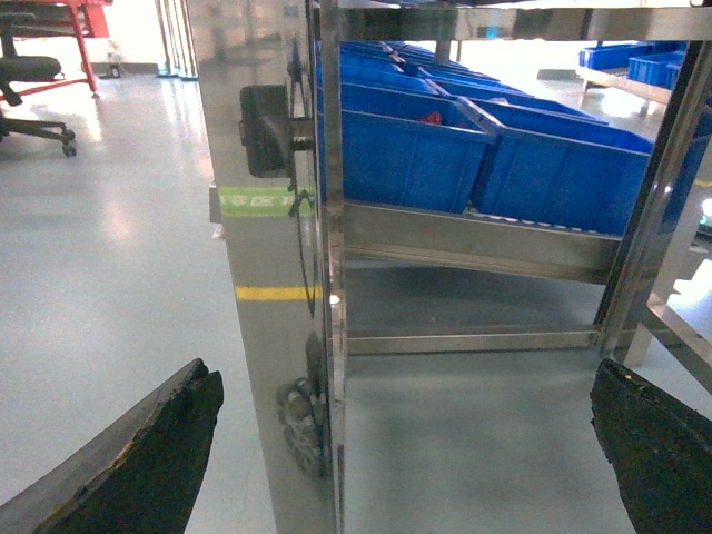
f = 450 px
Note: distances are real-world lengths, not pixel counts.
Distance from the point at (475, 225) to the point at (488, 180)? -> 9.3 cm
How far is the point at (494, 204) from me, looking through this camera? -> 88.6 cm
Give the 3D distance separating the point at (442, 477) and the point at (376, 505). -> 11.6 cm
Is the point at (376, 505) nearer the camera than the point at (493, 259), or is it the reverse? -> The point at (376, 505)
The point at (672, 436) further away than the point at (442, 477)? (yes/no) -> No
